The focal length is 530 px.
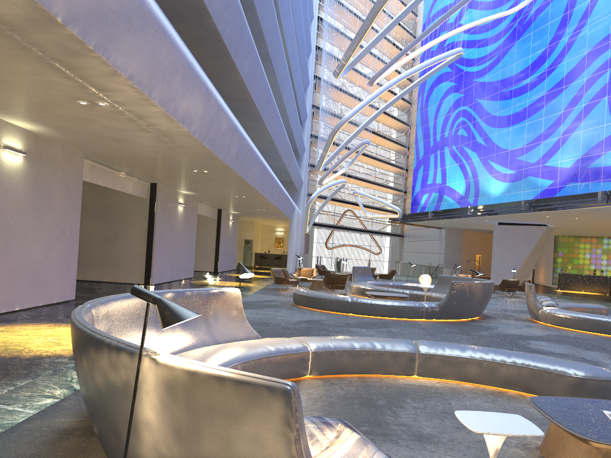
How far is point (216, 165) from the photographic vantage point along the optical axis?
13100 mm

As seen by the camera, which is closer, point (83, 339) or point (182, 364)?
point (182, 364)

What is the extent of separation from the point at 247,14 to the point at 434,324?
12029mm

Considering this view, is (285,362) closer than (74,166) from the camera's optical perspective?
Yes

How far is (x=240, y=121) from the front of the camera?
72.9 ft

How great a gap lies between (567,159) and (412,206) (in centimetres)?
1702

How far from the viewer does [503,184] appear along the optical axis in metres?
31.2

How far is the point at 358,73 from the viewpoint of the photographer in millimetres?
52144

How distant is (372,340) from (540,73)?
2727 cm

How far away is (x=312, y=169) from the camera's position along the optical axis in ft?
156

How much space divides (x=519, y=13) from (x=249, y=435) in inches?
1360

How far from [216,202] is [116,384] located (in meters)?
22.3

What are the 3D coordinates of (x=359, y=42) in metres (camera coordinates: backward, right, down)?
(-18.71, 1.91, -7.26)

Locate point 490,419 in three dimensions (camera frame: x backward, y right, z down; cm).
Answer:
(-297, 104, 97)

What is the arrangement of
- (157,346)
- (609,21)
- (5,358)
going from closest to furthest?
(157,346), (5,358), (609,21)

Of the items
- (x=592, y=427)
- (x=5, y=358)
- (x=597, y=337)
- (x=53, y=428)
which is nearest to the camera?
(x=592, y=427)

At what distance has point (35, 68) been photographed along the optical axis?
6286mm

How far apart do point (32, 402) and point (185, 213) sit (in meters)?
16.9

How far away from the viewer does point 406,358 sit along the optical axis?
6.39 meters

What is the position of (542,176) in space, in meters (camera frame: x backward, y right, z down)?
(-28.06, 12.55, -3.76)

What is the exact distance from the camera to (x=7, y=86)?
23.5 ft

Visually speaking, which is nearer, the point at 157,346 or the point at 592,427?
the point at 592,427

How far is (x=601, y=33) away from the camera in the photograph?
81.1ft
